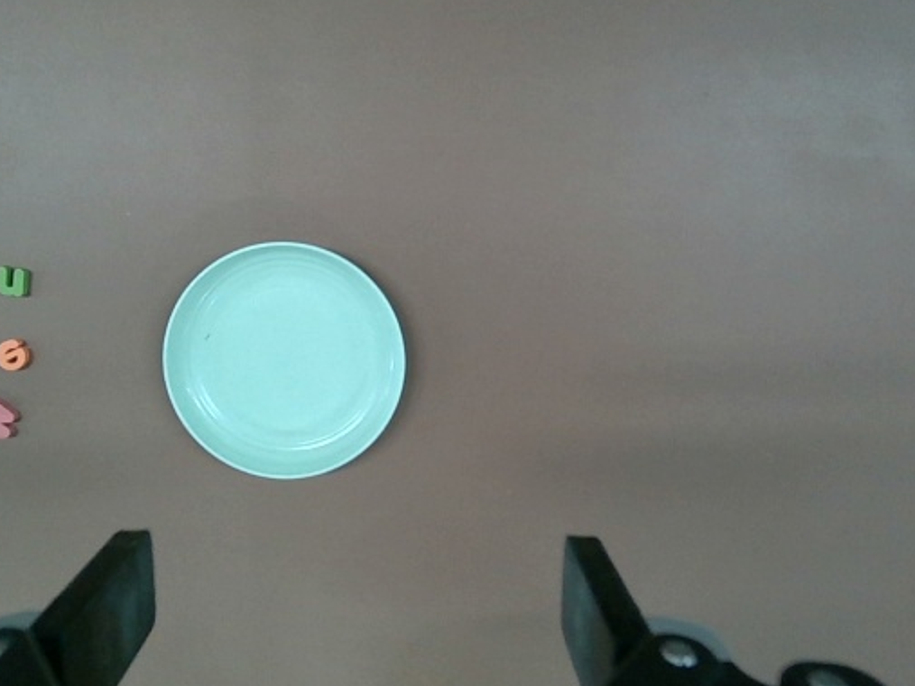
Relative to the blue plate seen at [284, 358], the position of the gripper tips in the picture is lower.
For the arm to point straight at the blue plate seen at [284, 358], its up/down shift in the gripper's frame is 4 cm down.
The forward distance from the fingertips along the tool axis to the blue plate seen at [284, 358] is 43 cm.
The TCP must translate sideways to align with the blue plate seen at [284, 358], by 9 cm to the left.
